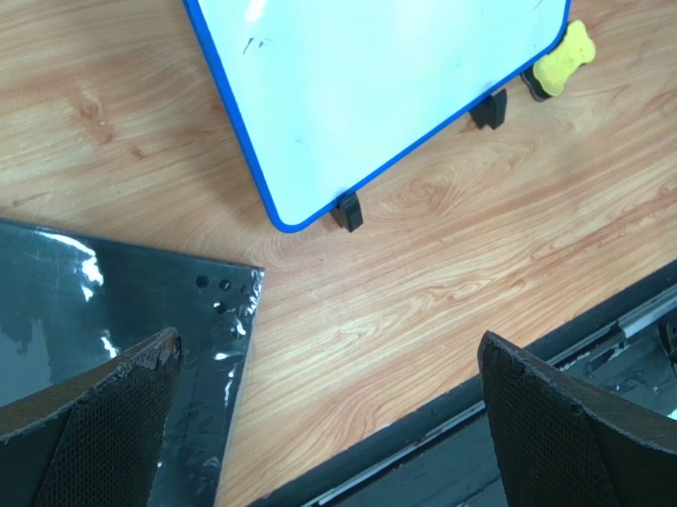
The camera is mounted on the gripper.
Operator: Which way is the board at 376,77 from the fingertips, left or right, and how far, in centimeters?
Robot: 2.6cm to the right
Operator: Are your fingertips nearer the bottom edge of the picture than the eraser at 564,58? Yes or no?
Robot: yes
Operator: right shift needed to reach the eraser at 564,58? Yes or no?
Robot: yes
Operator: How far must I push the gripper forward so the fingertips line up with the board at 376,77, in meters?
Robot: 0.203m
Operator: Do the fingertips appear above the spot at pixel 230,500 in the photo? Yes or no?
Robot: yes
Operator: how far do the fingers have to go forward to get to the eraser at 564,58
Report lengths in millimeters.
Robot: 332mm
